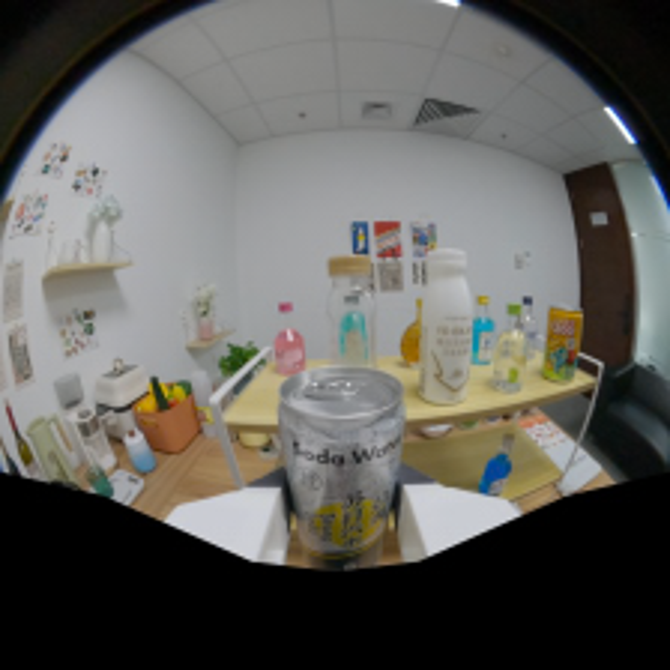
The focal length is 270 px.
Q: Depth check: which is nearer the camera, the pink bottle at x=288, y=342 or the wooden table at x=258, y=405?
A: the wooden table
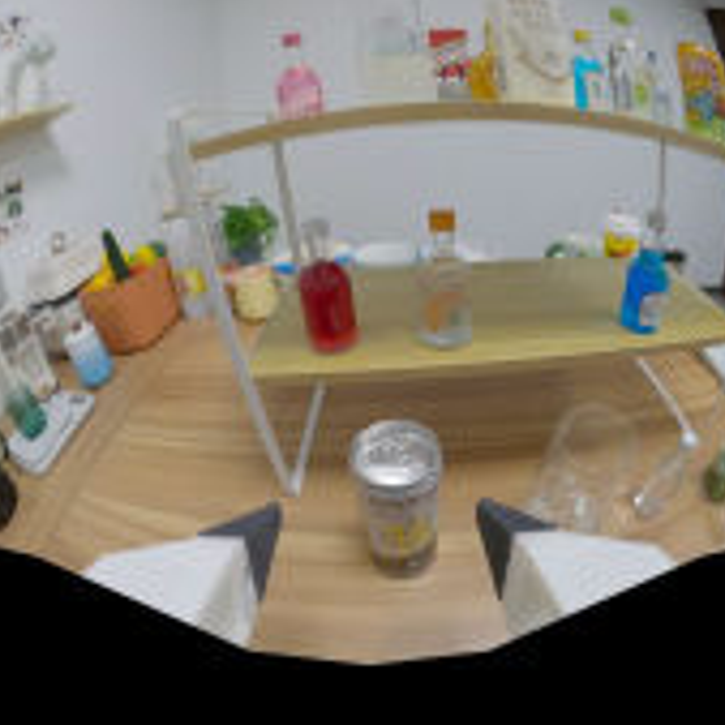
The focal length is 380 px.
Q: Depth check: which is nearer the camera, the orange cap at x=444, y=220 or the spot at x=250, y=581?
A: the spot at x=250, y=581
